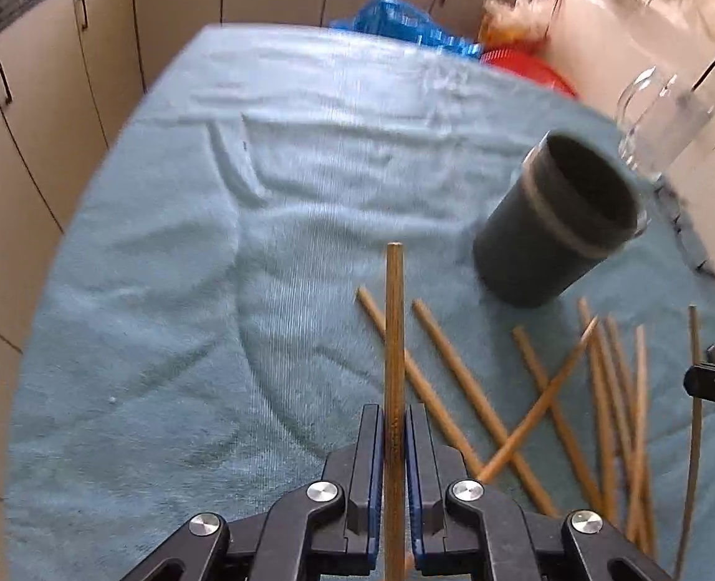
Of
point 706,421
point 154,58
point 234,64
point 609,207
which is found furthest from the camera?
point 154,58

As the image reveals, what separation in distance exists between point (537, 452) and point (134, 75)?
1691mm

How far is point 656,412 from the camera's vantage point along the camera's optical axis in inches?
8.97

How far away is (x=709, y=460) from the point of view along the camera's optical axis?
0.209m

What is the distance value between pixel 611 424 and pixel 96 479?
0.327 metres

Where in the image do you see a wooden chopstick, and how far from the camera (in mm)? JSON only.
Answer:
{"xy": [395, 338], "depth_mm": 136}

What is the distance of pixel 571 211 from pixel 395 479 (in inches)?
6.08

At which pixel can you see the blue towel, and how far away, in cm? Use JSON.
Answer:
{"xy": [161, 307], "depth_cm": 20.5}

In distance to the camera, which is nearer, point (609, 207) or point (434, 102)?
point (609, 207)

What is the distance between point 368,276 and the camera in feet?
0.791

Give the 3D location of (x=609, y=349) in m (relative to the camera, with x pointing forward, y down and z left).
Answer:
(0.249, 0.044, -0.195)

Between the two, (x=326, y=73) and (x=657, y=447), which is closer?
(x=657, y=447)

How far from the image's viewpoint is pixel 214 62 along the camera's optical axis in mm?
345

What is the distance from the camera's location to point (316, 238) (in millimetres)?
249

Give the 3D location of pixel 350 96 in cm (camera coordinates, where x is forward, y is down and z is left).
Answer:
(34.1, -18.9, 1.1)

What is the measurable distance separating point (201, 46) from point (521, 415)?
1.620 feet

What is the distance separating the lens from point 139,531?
0.142 m

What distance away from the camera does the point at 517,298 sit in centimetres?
24.3

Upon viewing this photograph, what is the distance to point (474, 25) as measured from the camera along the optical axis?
43.21 inches
